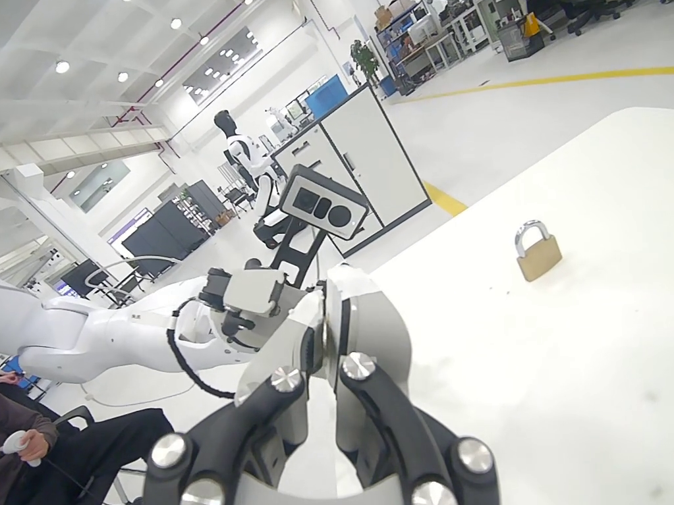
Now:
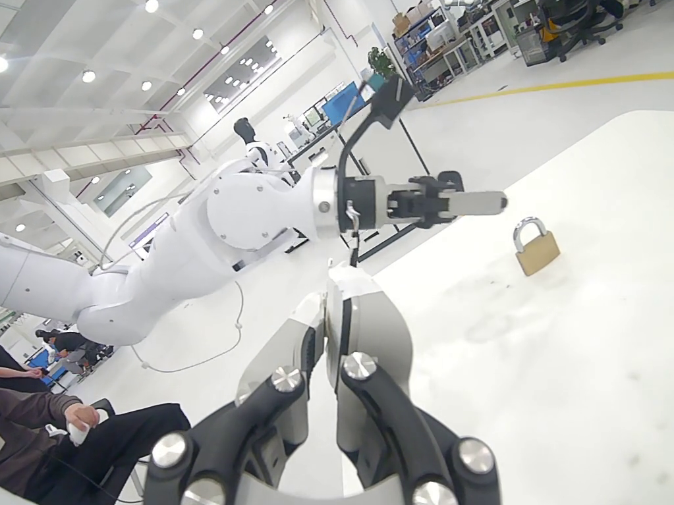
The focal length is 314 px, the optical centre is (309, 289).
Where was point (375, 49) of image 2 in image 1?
[357, 41]
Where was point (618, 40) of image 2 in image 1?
[598, 36]
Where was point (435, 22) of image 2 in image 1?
[417, 16]
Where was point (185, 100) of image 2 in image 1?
[163, 92]
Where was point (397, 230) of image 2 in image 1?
[382, 226]
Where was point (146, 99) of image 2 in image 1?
[123, 91]
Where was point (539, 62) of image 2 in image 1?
[520, 58]
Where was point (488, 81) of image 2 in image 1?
[470, 76]
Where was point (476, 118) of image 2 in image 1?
[458, 113]
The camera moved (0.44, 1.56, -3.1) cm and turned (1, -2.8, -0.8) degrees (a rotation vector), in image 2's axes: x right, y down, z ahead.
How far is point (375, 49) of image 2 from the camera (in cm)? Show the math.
In image 1: (357, 41)
Lens distortion: too large to triangulate
Depth by eye ≈ 555.3 cm
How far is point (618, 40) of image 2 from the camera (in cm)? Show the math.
In image 1: (598, 36)
Lens distortion: too large to triangulate
Depth by eye ≈ 252.5 cm
